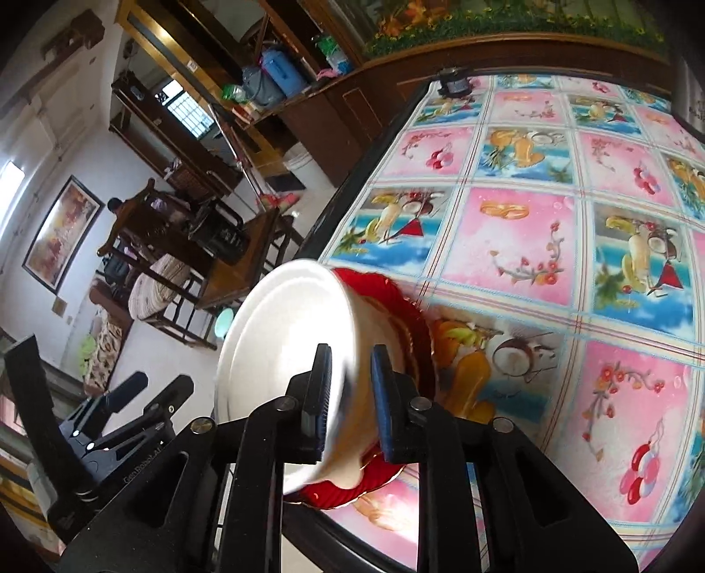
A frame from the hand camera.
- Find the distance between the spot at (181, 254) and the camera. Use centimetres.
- ~101.9 centimeters
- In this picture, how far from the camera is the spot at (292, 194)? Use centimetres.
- ~212.1 centimeters
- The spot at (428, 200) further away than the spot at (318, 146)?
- Nope
